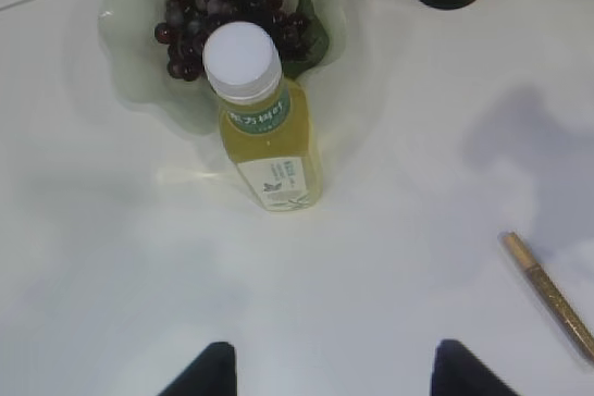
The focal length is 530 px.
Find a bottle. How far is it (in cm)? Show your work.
Pixel: (269, 140)
Edge pixels: (220, 127), (306, 106)
Span in pixels = √((306 - 220)² + (127 - 106)²) = 89 px
Real span ≈ 5.8 cm
Distance from the camera = focal length × real span / span in pixels = 530 × 5.8 / 89 = 34.5 cm
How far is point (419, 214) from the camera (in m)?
0.47
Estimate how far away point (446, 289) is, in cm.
45.2
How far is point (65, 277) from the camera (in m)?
0.48
